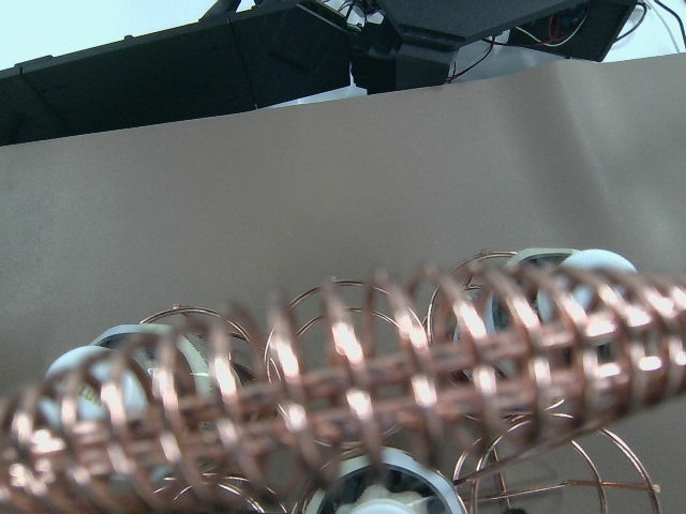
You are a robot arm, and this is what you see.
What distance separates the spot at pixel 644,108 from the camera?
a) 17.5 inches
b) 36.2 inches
a
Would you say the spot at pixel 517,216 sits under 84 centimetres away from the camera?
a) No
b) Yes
b
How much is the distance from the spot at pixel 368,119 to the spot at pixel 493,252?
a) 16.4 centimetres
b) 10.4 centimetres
a
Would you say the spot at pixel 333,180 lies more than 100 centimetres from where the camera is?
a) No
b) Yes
a
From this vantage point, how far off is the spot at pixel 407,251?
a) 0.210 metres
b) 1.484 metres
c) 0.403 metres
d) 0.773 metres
c
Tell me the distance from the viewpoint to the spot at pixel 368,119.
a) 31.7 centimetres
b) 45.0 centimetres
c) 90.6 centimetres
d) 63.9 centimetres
b
